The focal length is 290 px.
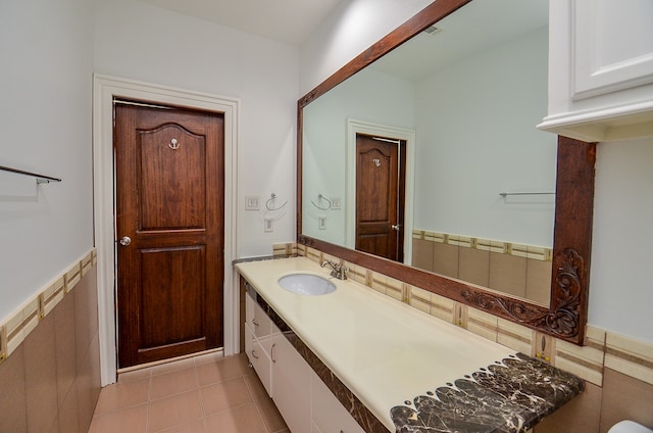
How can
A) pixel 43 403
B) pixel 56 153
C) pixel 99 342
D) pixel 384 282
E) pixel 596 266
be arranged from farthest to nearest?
pixel 99 342, pixel 384 282, pixel 56 153, pixel 43 403, pixel 596 266

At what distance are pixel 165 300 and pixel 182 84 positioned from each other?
5.30ft

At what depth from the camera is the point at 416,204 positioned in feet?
4.71

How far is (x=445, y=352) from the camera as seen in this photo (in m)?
1.00

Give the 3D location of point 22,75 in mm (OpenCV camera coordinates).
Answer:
(-943, -439, 898)

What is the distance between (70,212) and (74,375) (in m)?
0.76

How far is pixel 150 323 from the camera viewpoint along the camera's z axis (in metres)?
2.15

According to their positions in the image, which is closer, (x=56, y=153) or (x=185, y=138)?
(x=56, y=153)

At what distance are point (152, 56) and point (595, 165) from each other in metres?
2.51

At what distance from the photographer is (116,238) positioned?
201cm

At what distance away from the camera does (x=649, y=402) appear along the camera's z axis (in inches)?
27.9

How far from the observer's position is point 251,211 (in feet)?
7.84

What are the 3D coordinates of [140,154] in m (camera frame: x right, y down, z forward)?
(-1.33, -0.44, 2.06)

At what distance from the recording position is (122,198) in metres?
2.01

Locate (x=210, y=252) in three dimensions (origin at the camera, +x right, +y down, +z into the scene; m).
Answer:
(-0.92, 0.29, 2.30)

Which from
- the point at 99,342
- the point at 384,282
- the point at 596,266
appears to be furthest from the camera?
the point at 99,342

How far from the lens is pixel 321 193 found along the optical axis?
2.27 metres

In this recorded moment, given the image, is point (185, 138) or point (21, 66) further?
point (185, 138)

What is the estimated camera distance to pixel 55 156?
117cm

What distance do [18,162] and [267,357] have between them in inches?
55.6

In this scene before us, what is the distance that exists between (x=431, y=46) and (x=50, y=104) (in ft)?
5.22

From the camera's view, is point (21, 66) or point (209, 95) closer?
point (21, 66)

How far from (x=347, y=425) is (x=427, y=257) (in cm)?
75
